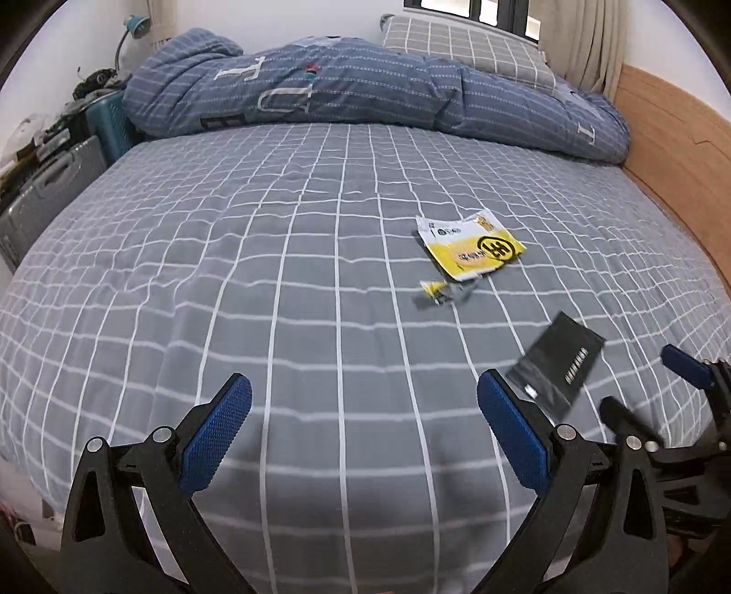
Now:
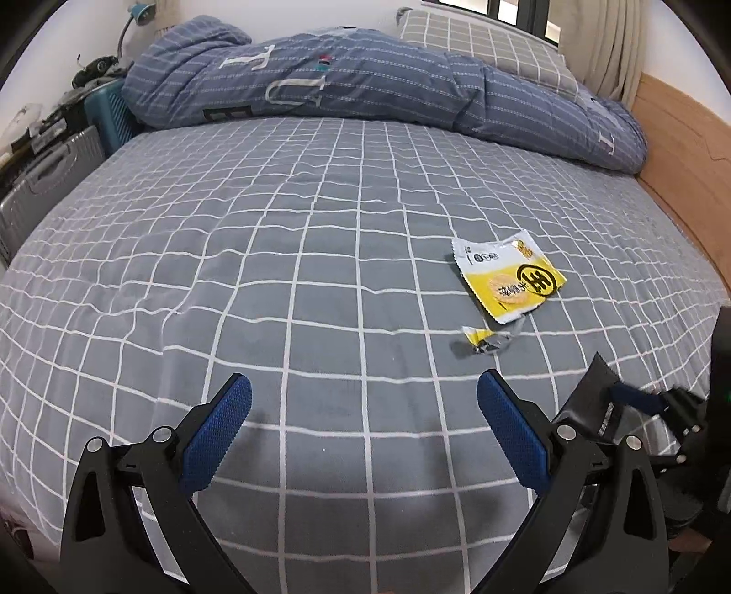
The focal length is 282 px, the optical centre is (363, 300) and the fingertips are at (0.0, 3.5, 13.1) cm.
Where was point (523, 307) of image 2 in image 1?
[481, 269]
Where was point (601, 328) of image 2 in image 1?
[564, 290]
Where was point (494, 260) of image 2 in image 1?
[457, 234]
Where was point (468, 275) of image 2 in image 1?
[430, 245]
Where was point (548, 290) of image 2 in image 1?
[506, 256]
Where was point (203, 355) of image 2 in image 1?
[207, 310]
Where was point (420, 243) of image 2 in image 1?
[392, 223]
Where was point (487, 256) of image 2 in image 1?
[450, 230]
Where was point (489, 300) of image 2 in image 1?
[448, 263]
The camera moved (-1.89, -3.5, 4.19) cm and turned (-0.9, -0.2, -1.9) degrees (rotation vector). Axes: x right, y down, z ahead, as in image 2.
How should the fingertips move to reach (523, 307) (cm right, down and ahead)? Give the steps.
Same point in image 1: (481, 269)
Lens distortion: too large to triangulate
Estimated depth ≈ 20.6 cm
Right of the camera ≈ 13.3 cm
Down from the camera ≈ 0.6 cm
Offset = (right, down, depth) − fingertips = (13.3, 0.6, 20.6) − (0.0, 3.5, 13.1) = (13.3, -2.9, 7.5) cm
Is that point where the fingertips would close? no
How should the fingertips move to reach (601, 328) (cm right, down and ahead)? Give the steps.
Same point in image 1: (564, 290)
Lens distortion: too large to triangulate
Estimated depth ≈ 20.6 cm
Right of the camera ≈ 24.0 cm
Down from the camera ≈ 2.8 cm
Offset = (right, down, depth) − fingertips = (24.0, 2.8, 20.6) − (0.0, 3.5, 13.1) = (24.0, -0.7, 7.5) cm
Is that point where the fingertips would close? no
